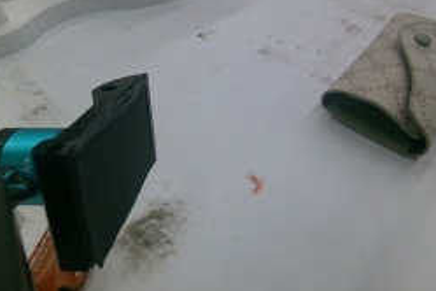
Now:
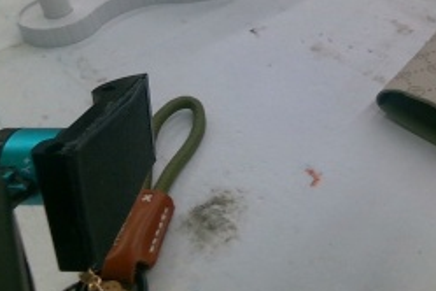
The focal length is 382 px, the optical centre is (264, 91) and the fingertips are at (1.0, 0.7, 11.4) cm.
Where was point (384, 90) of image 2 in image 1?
[328, 91]
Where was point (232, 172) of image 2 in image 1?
[171, 183]
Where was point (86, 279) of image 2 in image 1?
out of view
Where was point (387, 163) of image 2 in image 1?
[332, 166]
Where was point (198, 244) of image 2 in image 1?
[132, 262]
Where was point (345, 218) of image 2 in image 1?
[287, 225]
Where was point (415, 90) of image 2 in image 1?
[358, 90]
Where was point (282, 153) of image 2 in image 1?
[225, 160]
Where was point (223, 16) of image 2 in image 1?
[170, 21]
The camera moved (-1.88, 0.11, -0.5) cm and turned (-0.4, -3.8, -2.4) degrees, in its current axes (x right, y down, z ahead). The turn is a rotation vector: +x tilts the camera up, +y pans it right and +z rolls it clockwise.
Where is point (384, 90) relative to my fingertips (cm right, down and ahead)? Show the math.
Match in image 1: (328, 91)
Lens distortion: small
Corrected for the turn = (328, 91) rotated by (0.4, 3.8, 2.4) degrees = (354, 92)
Disparity in x = 354 − 384 = -30 px
Pixels from centre = 354 − 264 = 90 px
Depth = (focal length × move right − pixels from centre × move ahead) / disparity = (382 × (-1.88) − 90 × (-0.5)) / (-30) = (-718.16 − (-45)) / (-30) = -673.16 / (-30) = 22.4 cm
Right of the camera = (x − centre x) × depth / focal length = (384 − 264) × 22.4 / 382 = 7.0 cm
Down from the camera = (y − centre y) × depth / focal length = (90 − 91) × 22.4 / 382 = -0.1 cm
Offset = (right, down, depth) − fingertips = (7.0, -0.1, 22.4) − (1.0, 0.7, 11.4) = (6.0, -0.8, 11.0) cm
Between the fingers? no
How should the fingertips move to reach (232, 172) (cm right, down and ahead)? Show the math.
Match in image 1: (171, 183)
Lens distortion: small
Corrected for the turn = (171, 183) rotated by (0.4, 3.8, 2.4) degrees = (194, 176)
Disparity in x = 194 − 232 = -38 px
Pixels from centre = 194 − 264 = -70 px
Depth = (focal length × move right − pixels from centre × move ahead) / disparity = (382 × (-1.88) − (-70) × (-0.5)) / (-38) = (-718.16 − 35) / (-38) = -753.16 / (-38) = 19.8 cm
Right of the camera = (x − centre x) × depth / focal length = (232 − 264) × 19.8 / 382 = -1.7 cm
Down from the camera = (y − centre y) × depth / focal length = (172 − 91) × 19.8 / 382 = 4.2 cm
Offset = (right, down, depth) − fingertips = (-1.7, 4.2, 19.8) − (1.0, 0.7, 11.4) = (-2.7, 3.5, 8.4) cm
Between the fingers? no
